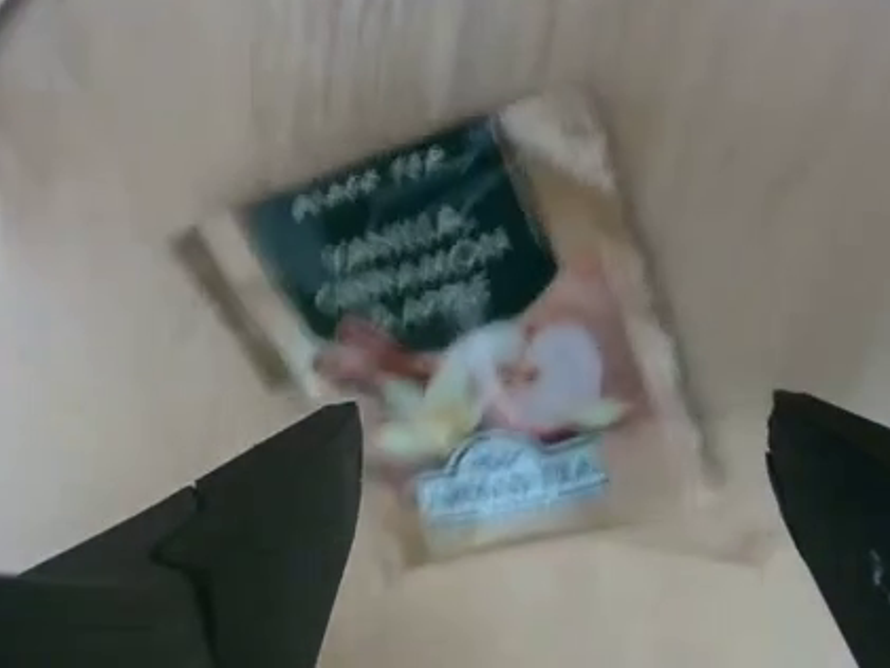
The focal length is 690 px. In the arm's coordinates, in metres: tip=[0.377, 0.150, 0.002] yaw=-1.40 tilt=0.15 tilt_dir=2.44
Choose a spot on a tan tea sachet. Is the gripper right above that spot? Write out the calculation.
Tan tea sachet: at (472, 364)
Going straight down, the gripper lands at: (559, 413)
Error right in the picture ≈ -0.013 m
Error up in the picture ≈ 0.010 m
Picture right, in the arm's axes = (cos(yaw), sin(yaw)) = (cos(-1.40), sin(-1.40)) = (0.170, -0.985)
Picture up, in the arm's axes = (-sin(yaw), cos(yaw)) = (0.985, 0.170)
Move = error right × picture right + error up × picture up = -0.013 × (0.170, -0.985) + 0.010 × (0.985, 0.170) = (0.008, 0.015) m
Goal = tip + move = (0.377, 0.150) + (0.008, 0.015) = (0.385, 0.165) m
Length of the move = √(0.008² + 0.015²) = 0.017 m
Lined up (within 0.02 m)? 0.017 < 0.02, so yes
